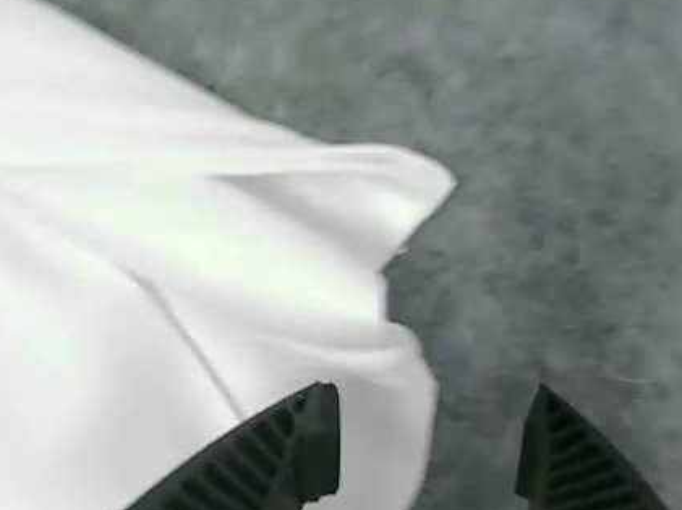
Operator: Which one's nearer, the surface at (478, 28) or the surface at (72, 457)?
Robot: the surface at (72, 457)
Operator: Determine whether the white shirt at pixel (99, 305) is located at a distance greater than 0.3 meters from the camera. (Y/N)
Robot: N
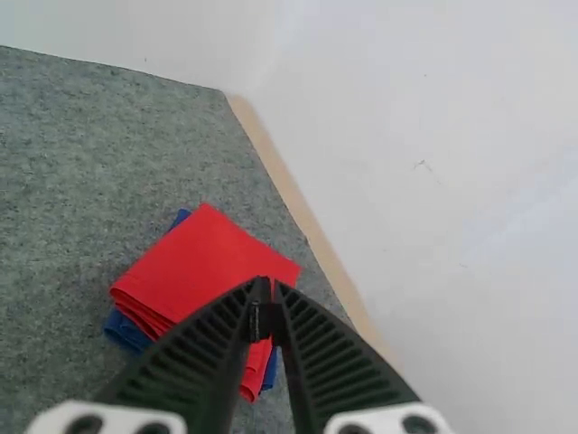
Operator: Which one's nearer, the blue shirt at pixel (126, 330) or the surface at (287, 138)?
Robot: the blue shirt at pixel (126, 330)
Operator: Determine whether the surface at (279, 418) is located at a distance greater than 0.9 meters from the camera. (Y/N)
Robot: N
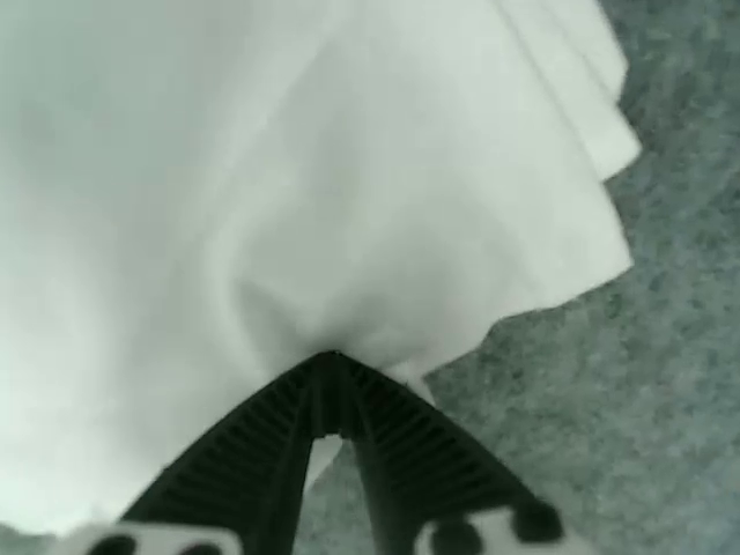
Operator: Which one's nearer, the surface at (392, 178) or the surface at (667, 19)?
Robot: the surface at (667, 19)
Operator: Determine whether the surface at (286, 267) is located at a distance greater than 0.1 meters from the camera. (Y/N)
Robot: Y
